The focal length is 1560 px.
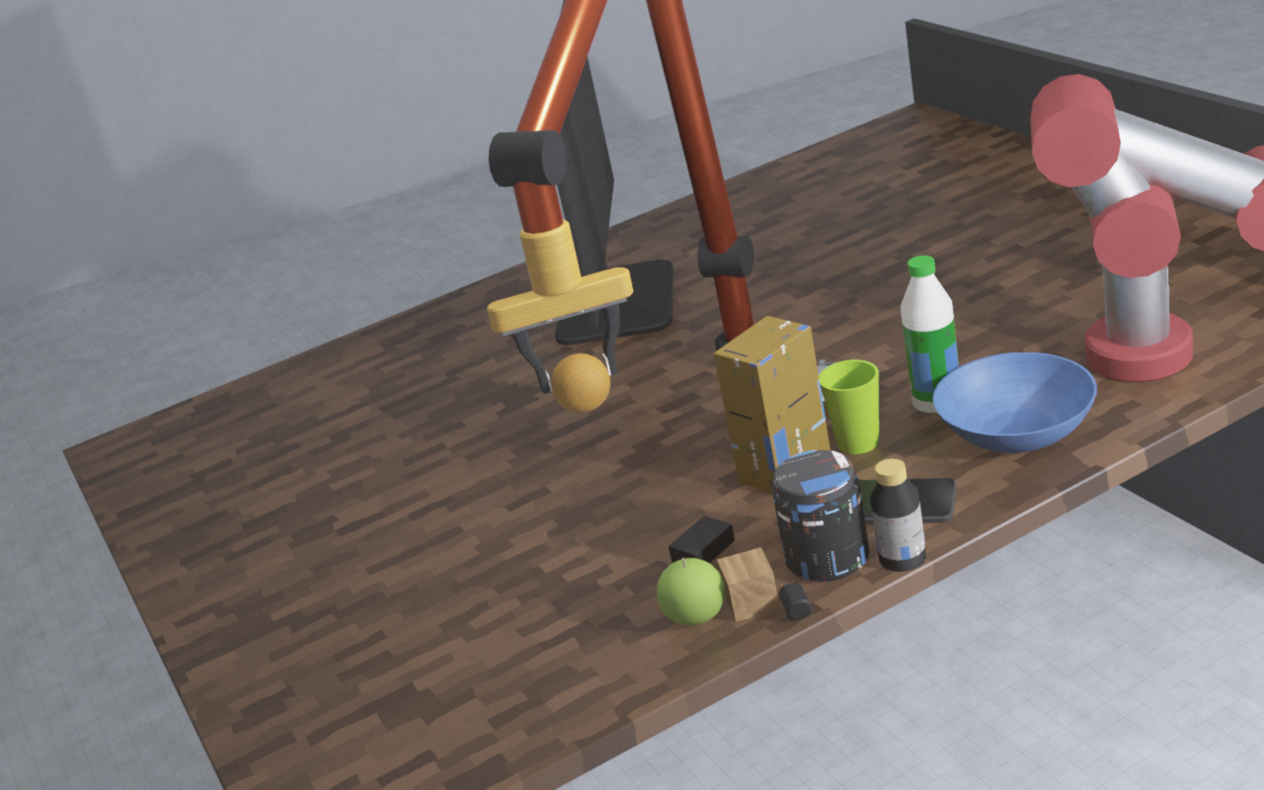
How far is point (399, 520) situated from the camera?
1.893 meters

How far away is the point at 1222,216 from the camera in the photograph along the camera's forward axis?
2154mm

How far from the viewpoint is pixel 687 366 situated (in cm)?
208.4

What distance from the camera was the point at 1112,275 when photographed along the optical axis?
180.9 cm

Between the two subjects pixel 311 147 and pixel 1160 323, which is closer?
pixel 1160 323

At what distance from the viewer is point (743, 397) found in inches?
68.34

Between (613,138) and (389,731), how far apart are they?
3.293 metres

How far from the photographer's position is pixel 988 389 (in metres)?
1.844

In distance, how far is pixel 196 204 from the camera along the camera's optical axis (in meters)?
4.480

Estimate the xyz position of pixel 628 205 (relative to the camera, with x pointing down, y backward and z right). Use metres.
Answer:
(-0.507, -4.186, -0.009)

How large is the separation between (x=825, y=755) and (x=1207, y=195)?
968mm

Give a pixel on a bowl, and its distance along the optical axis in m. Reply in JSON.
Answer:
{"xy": [1015, 400], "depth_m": 1.836}

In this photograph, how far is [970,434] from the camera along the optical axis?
5.653 ft

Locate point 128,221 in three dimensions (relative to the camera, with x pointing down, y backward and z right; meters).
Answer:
(-0.494, -4.450, -1.435)

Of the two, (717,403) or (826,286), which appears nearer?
(717,403)

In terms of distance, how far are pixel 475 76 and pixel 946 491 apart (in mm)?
3114

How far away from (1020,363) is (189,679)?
101.3 centimetres

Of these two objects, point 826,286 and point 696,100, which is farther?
point 826,286

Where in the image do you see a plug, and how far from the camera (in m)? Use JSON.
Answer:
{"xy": [795, 600], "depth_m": 1.569}
